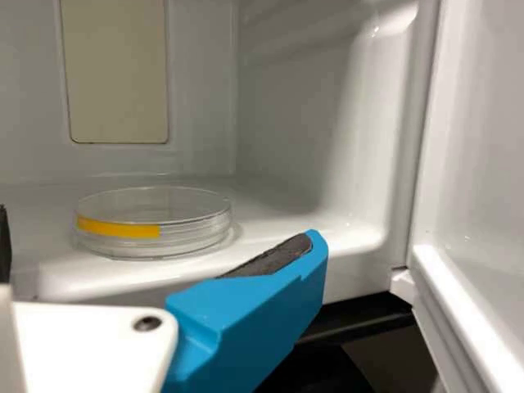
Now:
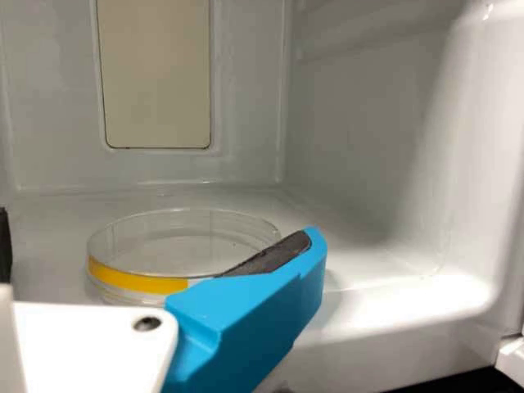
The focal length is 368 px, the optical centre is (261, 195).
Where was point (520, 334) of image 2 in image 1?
[405, 266]
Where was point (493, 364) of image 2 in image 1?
[388, 289]
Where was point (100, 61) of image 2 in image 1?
[65, 64]
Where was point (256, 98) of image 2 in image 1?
[209, 100]
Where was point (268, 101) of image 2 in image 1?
[220, 102]
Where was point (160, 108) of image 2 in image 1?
[121, 107]
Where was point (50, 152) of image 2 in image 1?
[16, 147]
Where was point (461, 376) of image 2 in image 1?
[364, 298]
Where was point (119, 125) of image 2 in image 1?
[83, 122]
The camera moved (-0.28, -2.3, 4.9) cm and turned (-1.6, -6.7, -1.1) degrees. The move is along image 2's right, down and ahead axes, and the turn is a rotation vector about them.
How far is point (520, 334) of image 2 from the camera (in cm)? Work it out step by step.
In image 1: (405, 266)
Lens distortion: small
With the camera's turn undone = (405, 266) rotated by (1.6, 6.7, 1.1) degrees = (455, 262)
Parallax in y = 262 - 334 = -72 px
Pixels from centre = 262 - 195 = 67 px
Depth = (focal length * move down - pixels from centre * move ahead) / parallax = (368 * (-2.3) - 67 * 4.9) / (-72) = (-846.4 - 328.3) / (-72) = -1174.7 / (-72) = 16.3 cm
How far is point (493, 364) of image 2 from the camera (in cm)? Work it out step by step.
In image 1: (388, 289)
Lens distortion: small
With the camera's turn undone = (388, 289) rotated by (1.6, 6.7, 1.1) degrees = (435, 285)
Parallax in y = 285 - 364 = -79 px
Pixels from centre = 285 - 195 = 90 px
Depth = (focal length * move down - pixels from centre * move ahead) / parallax = (368 * (-2.3) - 90 * 4.9) / (-79) = (-846.4 - 441) / (-79) = -1287.4 / (-79) = 16.3 cm
